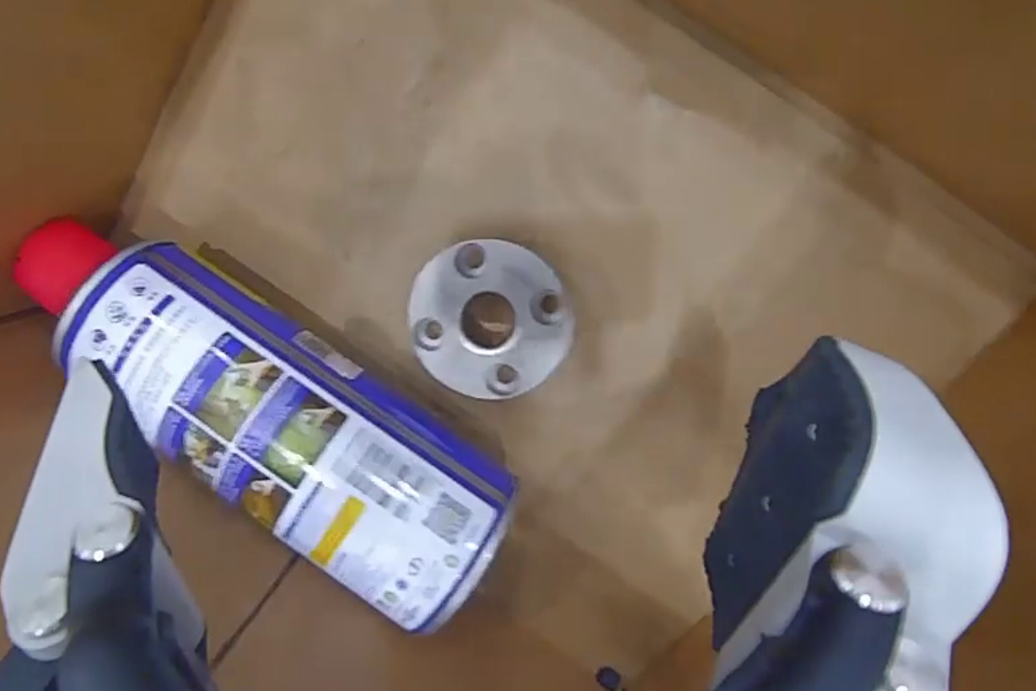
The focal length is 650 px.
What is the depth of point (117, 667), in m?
0.07
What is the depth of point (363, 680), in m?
0.20
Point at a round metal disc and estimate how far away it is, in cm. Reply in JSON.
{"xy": [491, 316], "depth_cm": 22.4}
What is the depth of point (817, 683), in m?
0.06
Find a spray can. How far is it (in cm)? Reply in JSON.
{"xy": [284, 421], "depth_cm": 20.3}
